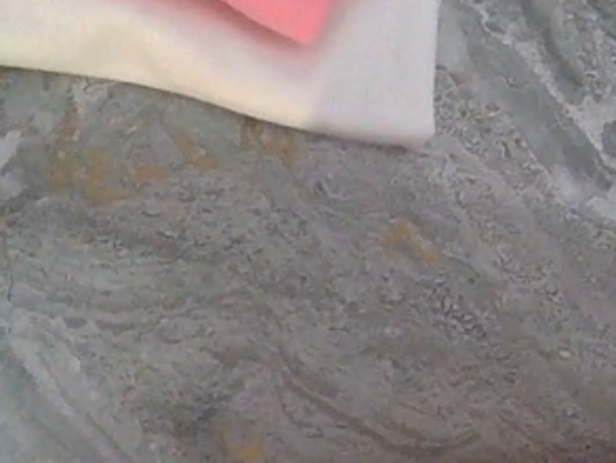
The real-world distance between the spot at pixel (402,314) and the spot at pixel (188,407) is approximately 2.1 inches.
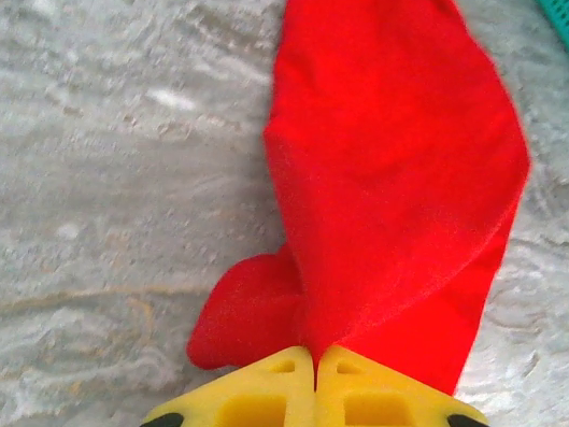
The real-world distance between the spot at pixel (56,300) and the spot at pixel (543,358) is approximately 12.9 inches.
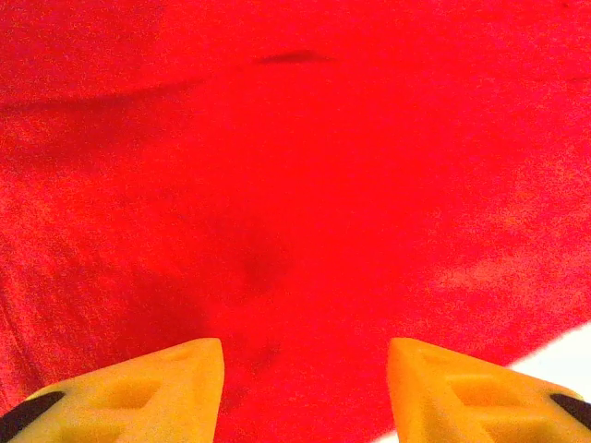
The real-world distance between the spot at pixel (374,241) and the spot at pixel (544,141) is approximately 3.8 inches.
